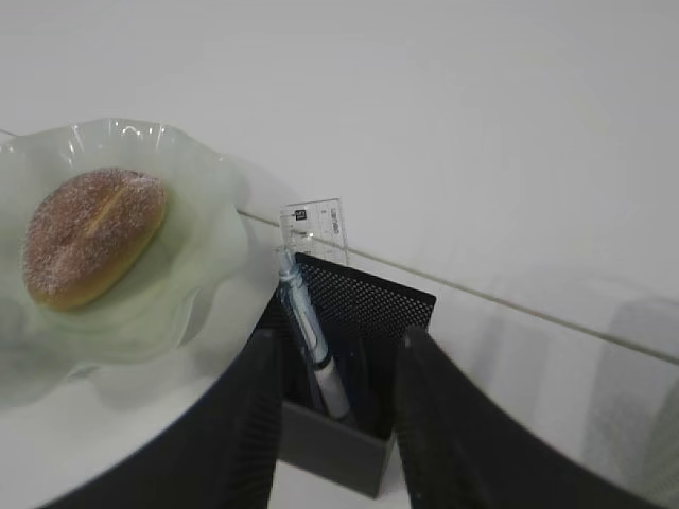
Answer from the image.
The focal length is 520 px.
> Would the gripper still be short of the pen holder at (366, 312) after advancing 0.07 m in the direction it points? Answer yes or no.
Yes
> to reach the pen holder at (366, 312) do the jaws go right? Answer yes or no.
Yes
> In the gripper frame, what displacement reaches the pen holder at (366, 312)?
Right: 0.017 m, then down: 0.075 m, then forward: 0.129 m
